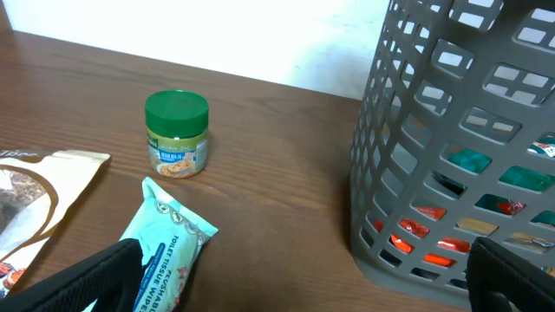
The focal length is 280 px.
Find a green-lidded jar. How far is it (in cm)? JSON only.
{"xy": [176, 107], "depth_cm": 29.7}
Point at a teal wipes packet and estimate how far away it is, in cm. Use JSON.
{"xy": [172, 232], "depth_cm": 22.4}
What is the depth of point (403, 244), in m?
0.237
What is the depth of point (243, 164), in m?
0.378
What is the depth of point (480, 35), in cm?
13.8
